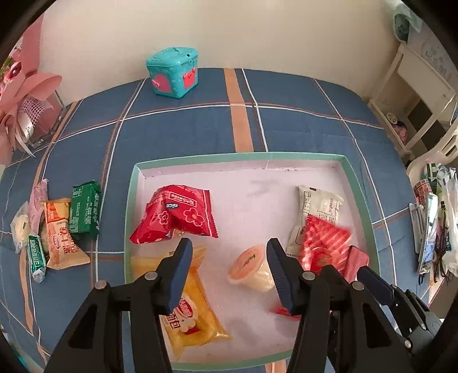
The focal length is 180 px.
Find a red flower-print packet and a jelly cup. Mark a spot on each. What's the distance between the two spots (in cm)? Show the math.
Red flower-print packet: pixel (177, 215), depth ≈ 14.7 cm
Jelly cup: pixel (252, 267), depth ≈ 14.7 cm
Gap across the image ≈ 8.0 cm
Depth gap = 14.7 - 14.7 = 0.0 cm
Distance = sqrt(gap across the image^2 + depth gap^2) = sqrt(8.0^2 + 0.0^2) = 8.0 cm
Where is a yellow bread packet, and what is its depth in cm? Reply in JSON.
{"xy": [195, 316], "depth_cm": 11.8}
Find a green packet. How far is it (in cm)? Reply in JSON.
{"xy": [84, 212], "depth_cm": 16.6}
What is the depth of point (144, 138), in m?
0.239
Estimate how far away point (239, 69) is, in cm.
34.3
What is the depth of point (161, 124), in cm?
25.1
